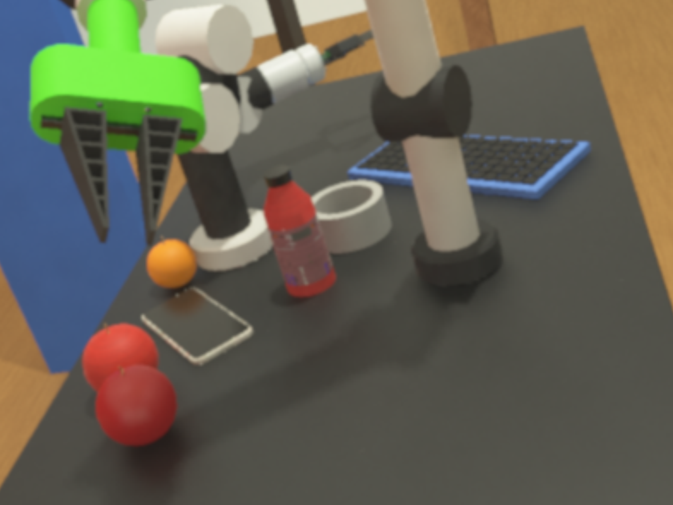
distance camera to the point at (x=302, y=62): 1.4 m
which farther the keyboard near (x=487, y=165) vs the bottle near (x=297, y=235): the keyboard
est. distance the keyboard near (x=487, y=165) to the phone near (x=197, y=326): 0.4 m
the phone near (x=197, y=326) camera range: 1.1 m
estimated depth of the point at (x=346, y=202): 1.2 m
